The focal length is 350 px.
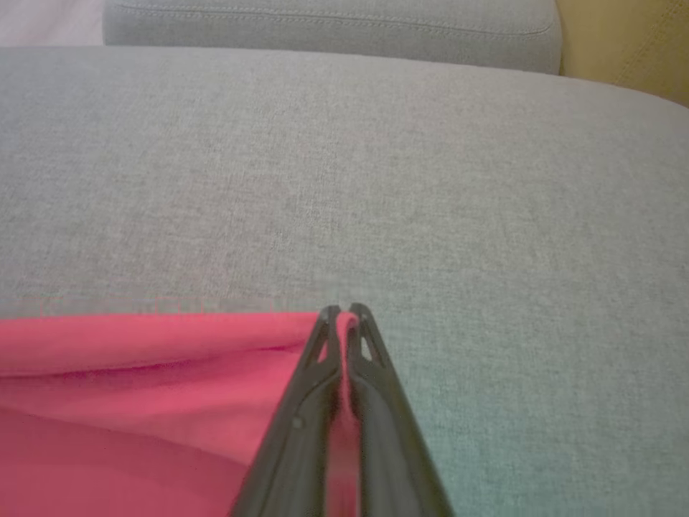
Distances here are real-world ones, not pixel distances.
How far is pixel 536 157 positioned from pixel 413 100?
0.091 metres

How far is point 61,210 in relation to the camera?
184mm

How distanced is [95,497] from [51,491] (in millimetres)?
17

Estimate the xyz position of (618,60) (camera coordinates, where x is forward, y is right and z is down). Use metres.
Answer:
(0.391, 0.297, -0.215)

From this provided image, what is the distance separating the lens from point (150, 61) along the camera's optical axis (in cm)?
27.3

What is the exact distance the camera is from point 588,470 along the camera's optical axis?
0.456ft

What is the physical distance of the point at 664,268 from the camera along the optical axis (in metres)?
0.194

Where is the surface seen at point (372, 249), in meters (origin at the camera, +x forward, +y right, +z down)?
(0.183, 0.014, -0.004)

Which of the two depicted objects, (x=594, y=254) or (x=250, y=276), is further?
(x=594, y=254)

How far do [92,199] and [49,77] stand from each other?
0.146 metres

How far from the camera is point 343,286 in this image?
0.560ft

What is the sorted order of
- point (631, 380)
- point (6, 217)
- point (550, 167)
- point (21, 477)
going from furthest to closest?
point (550, 167), point (6, 217), point (631, 380), point (21, 477)

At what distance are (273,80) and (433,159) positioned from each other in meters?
0.130

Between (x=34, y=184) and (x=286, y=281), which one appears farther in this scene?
(x=34, y=184)

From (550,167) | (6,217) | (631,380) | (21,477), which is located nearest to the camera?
(21,477)

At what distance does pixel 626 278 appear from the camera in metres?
0.188

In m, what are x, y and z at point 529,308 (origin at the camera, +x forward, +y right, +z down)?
(0.173, 0.091, 0.025)

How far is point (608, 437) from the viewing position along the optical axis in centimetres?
14.6

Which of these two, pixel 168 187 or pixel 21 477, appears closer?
pixel 21 477

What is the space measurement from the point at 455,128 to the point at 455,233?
9.0 centimetres

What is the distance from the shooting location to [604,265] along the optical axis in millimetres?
191

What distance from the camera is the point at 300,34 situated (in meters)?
0.399

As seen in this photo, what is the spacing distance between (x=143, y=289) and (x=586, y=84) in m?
0.374
